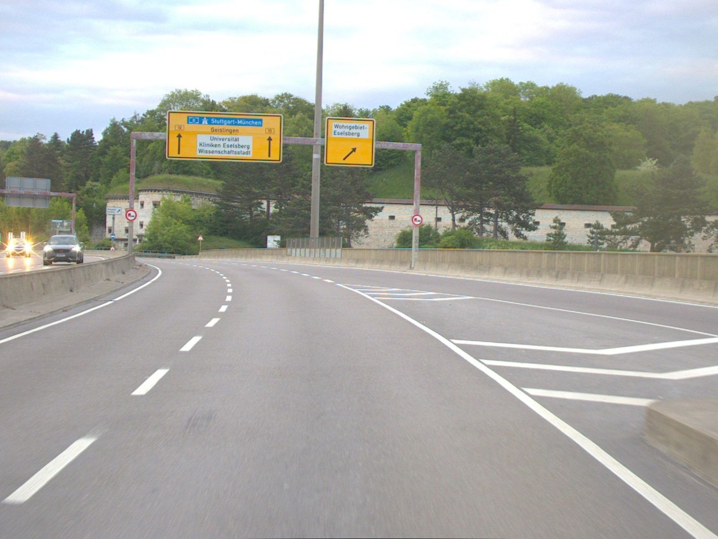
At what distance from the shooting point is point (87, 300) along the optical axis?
117 feet

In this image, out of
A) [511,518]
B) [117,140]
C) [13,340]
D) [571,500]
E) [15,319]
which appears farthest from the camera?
[117,140]

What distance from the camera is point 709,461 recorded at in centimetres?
1005

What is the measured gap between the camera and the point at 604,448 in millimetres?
11463

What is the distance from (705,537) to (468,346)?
45.9ft

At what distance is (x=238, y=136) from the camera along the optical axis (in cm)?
7701

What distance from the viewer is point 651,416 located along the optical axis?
44.4 feet

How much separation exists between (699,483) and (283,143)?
6811 centimetres

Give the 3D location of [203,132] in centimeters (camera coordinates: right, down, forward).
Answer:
(-774, -677, 7683)

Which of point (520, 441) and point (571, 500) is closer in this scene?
point (571, 500)

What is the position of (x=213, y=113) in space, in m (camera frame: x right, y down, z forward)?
(-7.25, -7.73, 76.89)

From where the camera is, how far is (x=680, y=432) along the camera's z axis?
11.0m

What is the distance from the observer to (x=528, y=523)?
8.51 meters

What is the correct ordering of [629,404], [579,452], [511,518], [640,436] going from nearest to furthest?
[511,518]
[579,452]
[640,436]
[629,404]

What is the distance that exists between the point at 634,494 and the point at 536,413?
14.1ft

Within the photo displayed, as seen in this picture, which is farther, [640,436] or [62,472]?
[640,436]

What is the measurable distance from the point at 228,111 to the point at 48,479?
6779cm

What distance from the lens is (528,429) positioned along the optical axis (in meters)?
12.6

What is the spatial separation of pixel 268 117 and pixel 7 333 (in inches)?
2099

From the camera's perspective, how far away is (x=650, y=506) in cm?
892

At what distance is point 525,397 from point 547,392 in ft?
2.09

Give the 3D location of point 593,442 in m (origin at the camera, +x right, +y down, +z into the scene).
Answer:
(1.80, 1.32, 11.78)
